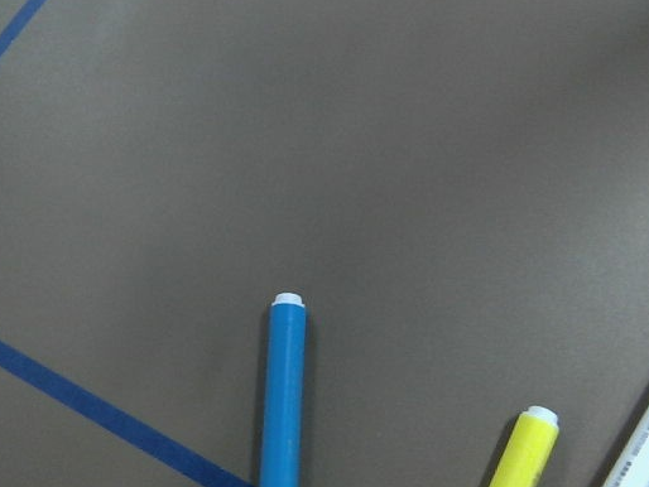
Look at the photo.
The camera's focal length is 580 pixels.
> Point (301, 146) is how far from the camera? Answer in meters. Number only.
0.290
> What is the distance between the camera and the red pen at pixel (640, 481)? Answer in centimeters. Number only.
22.4
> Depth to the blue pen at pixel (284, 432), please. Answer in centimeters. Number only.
23.1
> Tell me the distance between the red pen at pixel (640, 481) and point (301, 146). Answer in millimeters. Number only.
203
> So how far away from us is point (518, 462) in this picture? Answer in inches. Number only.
8.9
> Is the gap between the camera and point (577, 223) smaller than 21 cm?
no
